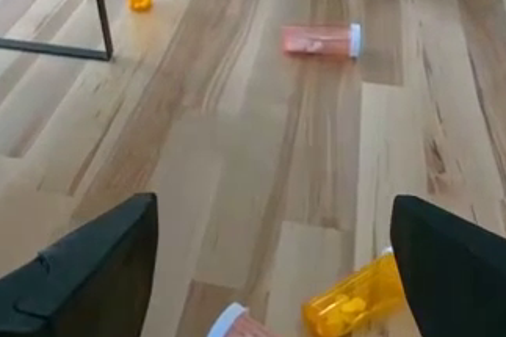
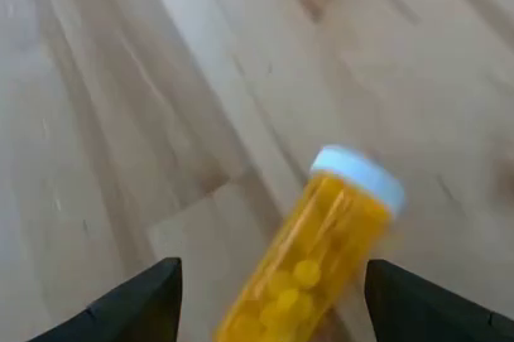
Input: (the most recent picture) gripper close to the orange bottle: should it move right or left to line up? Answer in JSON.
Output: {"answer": "right"}
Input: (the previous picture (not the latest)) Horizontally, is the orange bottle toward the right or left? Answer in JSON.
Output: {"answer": "right"}
